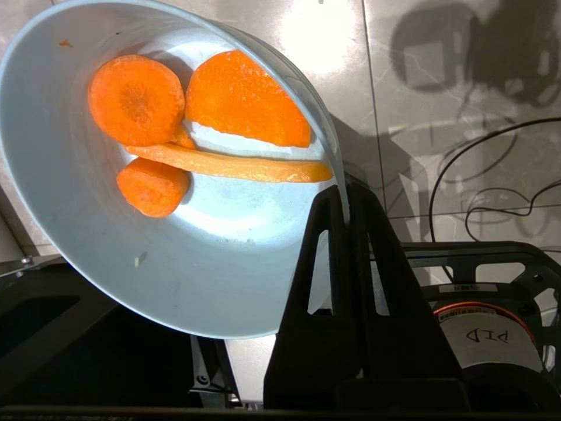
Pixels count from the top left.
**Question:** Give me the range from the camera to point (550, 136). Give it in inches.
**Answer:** From the viewpoint of this photo, point (550, 136) is 26 in away.

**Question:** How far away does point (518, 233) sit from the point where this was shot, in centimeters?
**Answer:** The range from the camera to point (518, 233) is 77 cm.

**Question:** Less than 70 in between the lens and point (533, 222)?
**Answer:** Yes.

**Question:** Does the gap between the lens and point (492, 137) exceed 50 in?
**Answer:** No.

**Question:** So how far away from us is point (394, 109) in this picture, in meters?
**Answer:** From the viewpoint of this photo, point (394, 109) is 0.72 m away.

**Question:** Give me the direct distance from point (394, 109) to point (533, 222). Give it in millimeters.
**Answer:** The estimated distance from point (533, 222) to point (394, 109) is 387 mm.

